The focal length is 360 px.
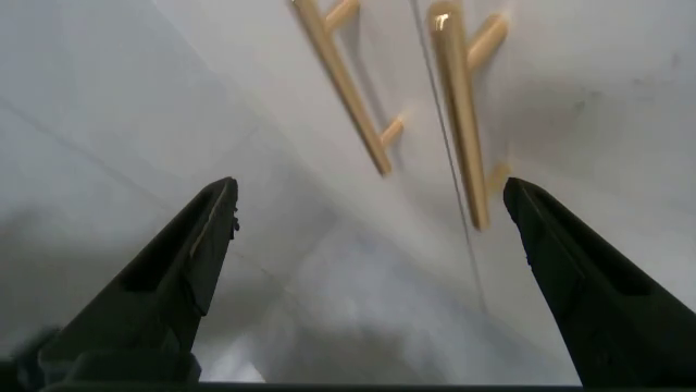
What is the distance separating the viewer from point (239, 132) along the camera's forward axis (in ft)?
1.91

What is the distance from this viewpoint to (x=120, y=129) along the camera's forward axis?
1.549ft

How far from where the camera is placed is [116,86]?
447mm

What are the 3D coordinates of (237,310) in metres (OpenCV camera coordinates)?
(-0.244, 0.252, 0.776)

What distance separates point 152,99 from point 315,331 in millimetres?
585

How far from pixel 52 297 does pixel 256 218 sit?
1.068 feet

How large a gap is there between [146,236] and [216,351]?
368 millimetres

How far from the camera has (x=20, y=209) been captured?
445mm

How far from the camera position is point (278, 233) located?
2.442 feet

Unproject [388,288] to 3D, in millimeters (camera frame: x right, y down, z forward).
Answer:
(88, 206, 795)

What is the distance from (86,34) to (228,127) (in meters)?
0.21

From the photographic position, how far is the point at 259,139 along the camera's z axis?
0.61m

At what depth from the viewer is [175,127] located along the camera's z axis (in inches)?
20.36

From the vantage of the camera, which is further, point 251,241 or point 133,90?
point 251,241

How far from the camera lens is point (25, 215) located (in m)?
0.45

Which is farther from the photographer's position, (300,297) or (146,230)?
(300,297)

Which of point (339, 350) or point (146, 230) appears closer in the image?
point (146, 230)

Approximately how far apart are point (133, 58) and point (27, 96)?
0.12 meters

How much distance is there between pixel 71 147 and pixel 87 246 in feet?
0.51

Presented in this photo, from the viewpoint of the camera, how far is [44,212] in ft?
1.52

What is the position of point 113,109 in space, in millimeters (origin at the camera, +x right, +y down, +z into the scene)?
(-305, -111, 458)
